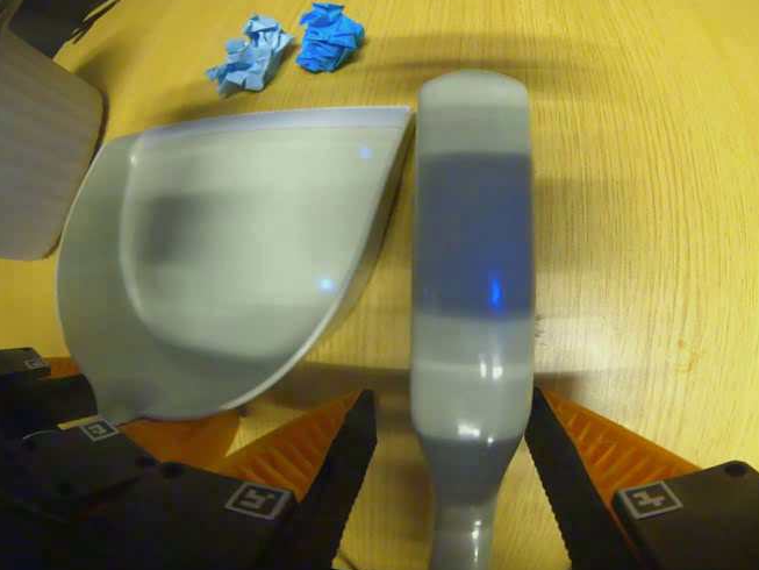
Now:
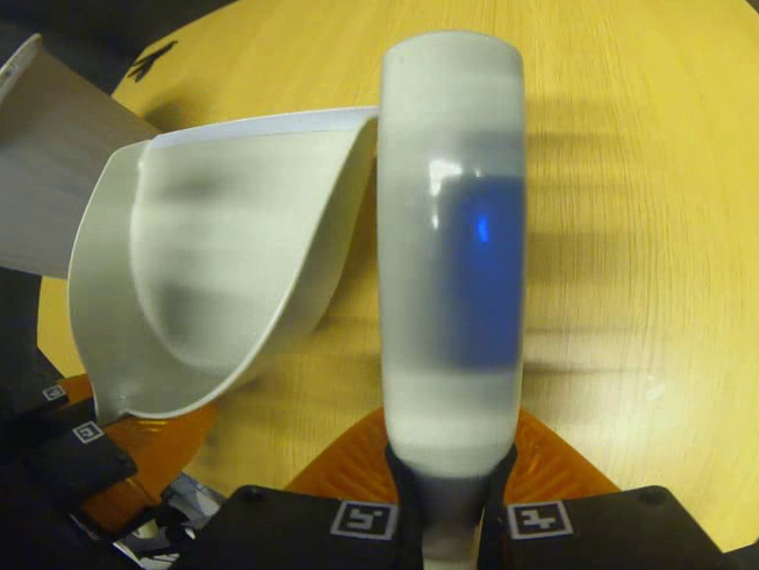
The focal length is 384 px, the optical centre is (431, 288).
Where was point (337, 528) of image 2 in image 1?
on the gripper
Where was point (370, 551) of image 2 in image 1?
on the gripper
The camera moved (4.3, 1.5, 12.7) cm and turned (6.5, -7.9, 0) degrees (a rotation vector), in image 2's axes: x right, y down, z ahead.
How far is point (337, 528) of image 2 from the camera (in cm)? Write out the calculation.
Match in image 1: it moves with the camera, so can't triangulate
Estimated depth ≈ 6.1 cm
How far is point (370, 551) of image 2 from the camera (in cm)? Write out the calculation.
Match in image 1: it moves with the camera, so can't triangulate
Estimated depth ≈ 5.4 cm
